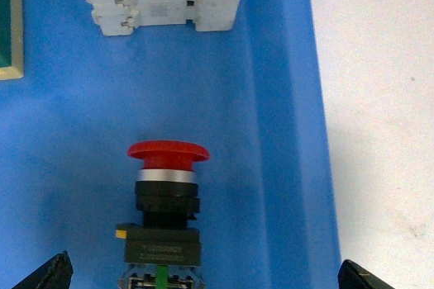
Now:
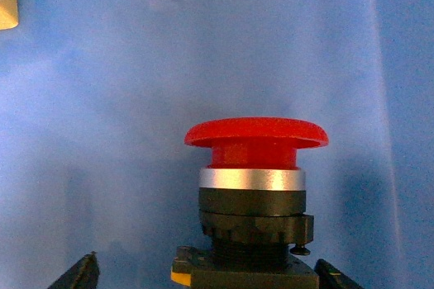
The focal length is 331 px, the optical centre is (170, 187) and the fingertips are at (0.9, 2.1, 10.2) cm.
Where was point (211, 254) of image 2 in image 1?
[142, 223]
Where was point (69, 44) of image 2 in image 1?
[56, 91]
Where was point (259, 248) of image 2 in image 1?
[168, 217]
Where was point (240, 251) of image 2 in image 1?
[157, 218]
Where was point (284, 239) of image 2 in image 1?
[181, 210]
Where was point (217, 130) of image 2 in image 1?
[146, 146]
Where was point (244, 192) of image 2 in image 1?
[159, 182]
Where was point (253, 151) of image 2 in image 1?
[166, 159]
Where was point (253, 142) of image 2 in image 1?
[166, 154]
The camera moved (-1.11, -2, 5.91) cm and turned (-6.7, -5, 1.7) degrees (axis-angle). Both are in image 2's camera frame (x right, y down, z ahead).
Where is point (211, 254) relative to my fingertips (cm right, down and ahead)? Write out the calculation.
In image 1: (142, 223)
Lens distortion: small
Corrected for the turn = (142, 223) rotated by (6.7, 5, -1.7) degrees = (172, 184)
Parallax in y = 184 - 254 = -70 px
Pixels from centre = 184 - 187 = -3 px
Depth = (focal length × move down - pixels from centre × move ahead) / parallax = (331 × (-2) - (-3) × 5.91) / (-70) = (-662 - (-17.73)) / (-70) = -644.27 / (-70) = 9.2 cm
Right of the camera = (x - centre x) × depth / focal length = (211 - 170) × 9.2 / 331 = 1.1 cm
Down from the camera = (y - centre y) × depth / focal length = (254 - 187) × 9.2 / 331 = 1.9 cm
From the fingertips = (right, down, depth) - fingertips = (1.1, 1.9, 9.2) - (0.9, 2.1, 10.2) = (0.2, -0.2, -1.0) cm
Would the fingertips close on that exact spot? yes
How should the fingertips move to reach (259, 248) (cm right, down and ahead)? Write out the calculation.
In image 1: (168, 217)
Lens distortion: small
Corrected for the turn = (168, 217) rotated by (6.7, 5, -1.7) degrees = (197, 178)
Parallax in y = 178 - 248 = -70 px
Pixels from centre = 178 - 187 = -9 px
Depth = (focal length × move down - pixels from centre × move ahead) / parallax = (331 × (-2) - (-9) × 5.91) / (-70) = (-662 - (-53.19)) / (-70) = -608.81 / (-70) = 8.7 cm
Right of the camera = (x - centre x) × depth / focal length = (259 - 170) × 8.7 / 331 = 2.3 cm
Down from the camera = (y - centre y) × depth / focal length = (248 - 187) × 8.7 / 331 = 1.6 cm
From the fingertips = (right, down, depth) - fingertips = (2.3, 1.6, 8.7) - (0.9, 2.1, 10.2) = (1.4, -0.5, -1.5) cm
Would the fingertips close on that exact spot? maybe
